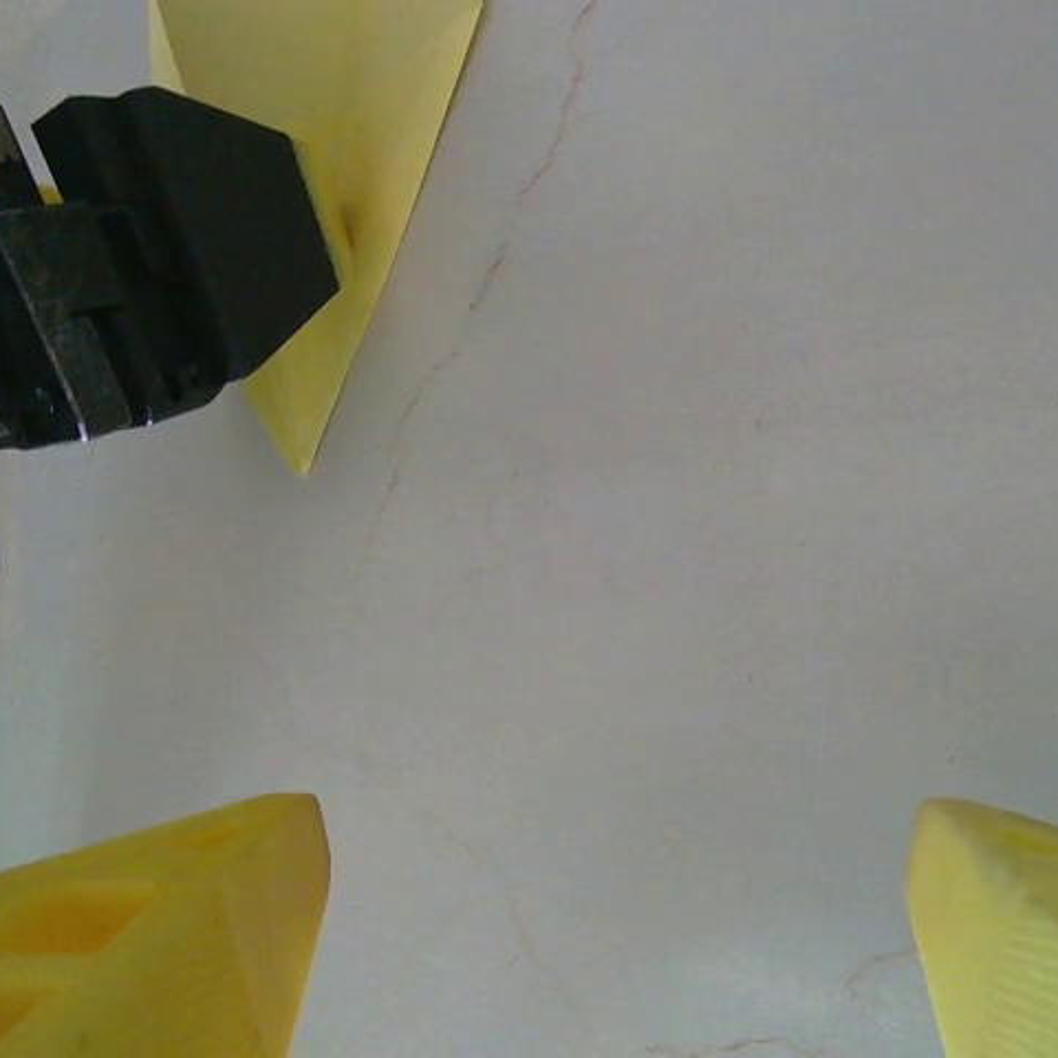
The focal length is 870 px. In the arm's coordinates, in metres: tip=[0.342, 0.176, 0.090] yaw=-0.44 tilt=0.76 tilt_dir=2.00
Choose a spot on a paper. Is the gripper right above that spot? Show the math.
Paper: at (353, 78)
Going straight down, the gripper lands at: (870, 711)
Error right in the picture ≈ -0.140 m
Error up in the picture ≈ 0.154 m
Picture right, in the arm's axes = (cos(yaw), sin(yaw)) = (cos(-0.44), sin(-0.44)) = (0.905, -0.426)
Picture up, in the arm's axes = (-sin(yaw), cos(yaw)) = (0.426, 0.905)
Move = error right · picture right + error up · picture up = -0.140 · (0.905, -0.426) + 0.154 · (0.426, 0.905) = (-0.061, 0.199) m
Goal = tip + move = (0.342, 0.176) + (-0.061, 0.199) = (0.281, 0.375) m
Distance to move = √((-0.061)² + 0.199²) = 0.208 m
Lined up (within 0.02 m)? 0.208 ≥ 0.02, so no
